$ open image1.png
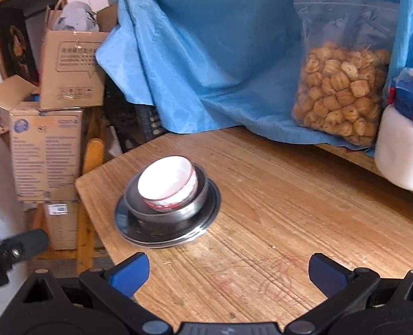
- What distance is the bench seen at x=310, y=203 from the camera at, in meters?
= 0.371
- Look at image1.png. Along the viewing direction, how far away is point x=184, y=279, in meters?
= 0.294
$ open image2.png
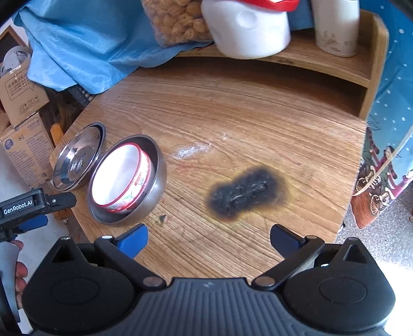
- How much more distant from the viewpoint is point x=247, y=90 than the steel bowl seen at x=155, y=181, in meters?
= 0.093
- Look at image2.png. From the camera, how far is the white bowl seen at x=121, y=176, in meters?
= 0.221
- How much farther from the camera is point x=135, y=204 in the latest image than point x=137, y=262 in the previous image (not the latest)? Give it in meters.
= 0.085
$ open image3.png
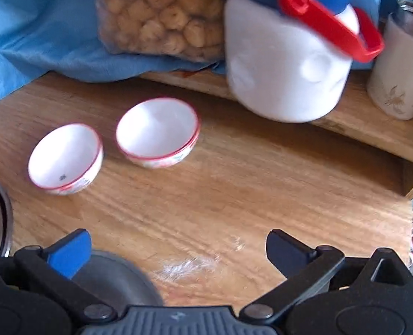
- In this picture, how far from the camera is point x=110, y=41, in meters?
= 0.287
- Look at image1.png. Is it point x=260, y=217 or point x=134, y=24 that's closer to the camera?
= point x=260, y=217
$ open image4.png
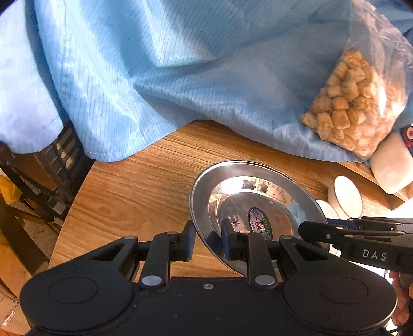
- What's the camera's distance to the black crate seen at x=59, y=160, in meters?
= 0.193
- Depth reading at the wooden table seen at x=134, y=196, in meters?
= 0.225
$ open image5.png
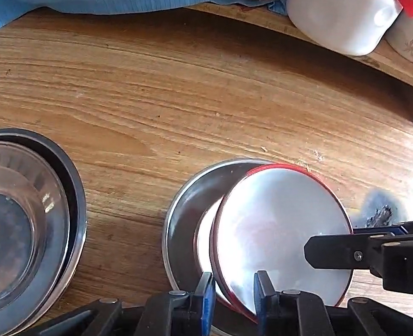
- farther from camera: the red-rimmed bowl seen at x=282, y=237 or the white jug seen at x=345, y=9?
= white jug
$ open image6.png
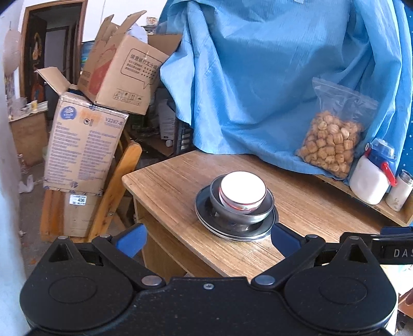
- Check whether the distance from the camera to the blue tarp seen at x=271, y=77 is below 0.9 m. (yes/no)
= Yes
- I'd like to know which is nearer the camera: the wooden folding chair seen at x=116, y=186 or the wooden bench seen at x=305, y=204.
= wooden bench
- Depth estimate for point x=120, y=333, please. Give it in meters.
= 0.034
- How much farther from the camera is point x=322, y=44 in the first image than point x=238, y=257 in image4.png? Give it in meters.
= 0.251
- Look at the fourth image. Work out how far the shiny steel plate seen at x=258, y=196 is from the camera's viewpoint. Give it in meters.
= 0.215
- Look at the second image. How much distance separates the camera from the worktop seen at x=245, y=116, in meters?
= 0.266
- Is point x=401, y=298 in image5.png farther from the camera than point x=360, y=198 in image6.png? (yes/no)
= No
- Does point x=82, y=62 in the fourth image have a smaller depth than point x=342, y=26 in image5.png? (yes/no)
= Yes
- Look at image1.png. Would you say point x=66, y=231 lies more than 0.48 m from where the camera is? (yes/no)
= Yes
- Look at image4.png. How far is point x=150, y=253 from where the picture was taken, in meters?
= 0.077
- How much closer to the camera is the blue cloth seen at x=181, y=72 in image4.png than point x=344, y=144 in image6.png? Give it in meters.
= 0.170
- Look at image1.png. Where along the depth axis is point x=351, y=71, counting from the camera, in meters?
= 0.309
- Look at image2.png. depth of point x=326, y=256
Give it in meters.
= 0.077
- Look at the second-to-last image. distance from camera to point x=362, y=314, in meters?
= 0.078
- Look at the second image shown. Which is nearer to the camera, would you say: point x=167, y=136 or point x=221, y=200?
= point x=221, y=200
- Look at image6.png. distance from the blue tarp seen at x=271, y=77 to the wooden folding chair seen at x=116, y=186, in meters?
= 0.561
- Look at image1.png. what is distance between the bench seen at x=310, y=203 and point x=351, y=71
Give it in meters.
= 0.218
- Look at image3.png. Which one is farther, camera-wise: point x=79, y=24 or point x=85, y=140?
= point x=79, y=24
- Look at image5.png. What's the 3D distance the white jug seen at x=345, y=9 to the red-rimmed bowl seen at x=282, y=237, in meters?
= 0.227
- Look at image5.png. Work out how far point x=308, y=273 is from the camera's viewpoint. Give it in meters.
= 0.162
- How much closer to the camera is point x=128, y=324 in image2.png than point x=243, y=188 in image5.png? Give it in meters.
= 0.123
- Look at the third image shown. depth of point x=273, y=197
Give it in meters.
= 0.268
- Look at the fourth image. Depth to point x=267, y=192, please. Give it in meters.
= 0.218
